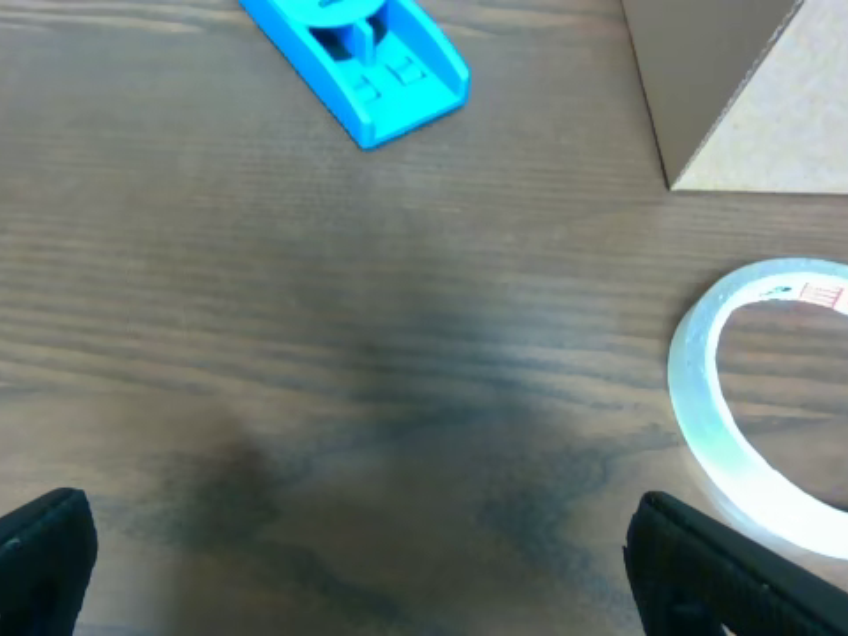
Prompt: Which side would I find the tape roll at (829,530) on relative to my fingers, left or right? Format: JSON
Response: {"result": "right"}

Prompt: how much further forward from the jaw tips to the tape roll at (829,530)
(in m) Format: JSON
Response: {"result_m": 0.043}

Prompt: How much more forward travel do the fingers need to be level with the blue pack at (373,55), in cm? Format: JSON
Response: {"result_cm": 19.4}

